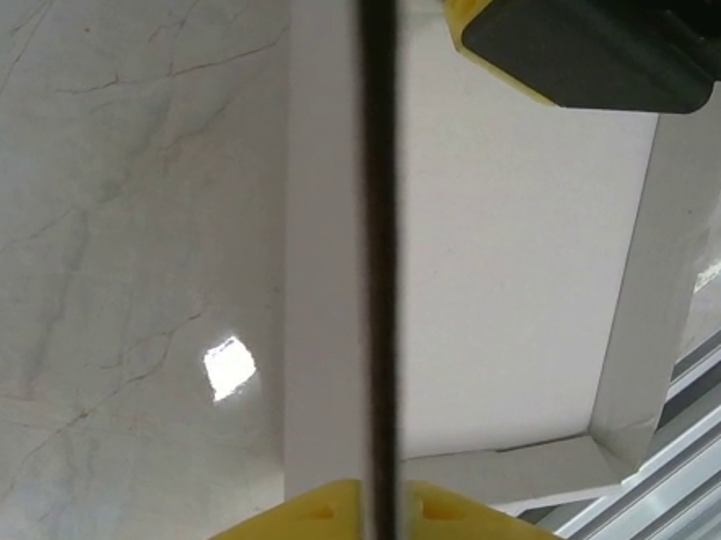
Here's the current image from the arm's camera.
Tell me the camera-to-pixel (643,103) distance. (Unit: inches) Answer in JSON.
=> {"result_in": 5.7}
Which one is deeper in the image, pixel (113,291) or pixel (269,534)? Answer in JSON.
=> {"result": "pixel (113,291)"}
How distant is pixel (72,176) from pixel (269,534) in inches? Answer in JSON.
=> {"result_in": 5.7}
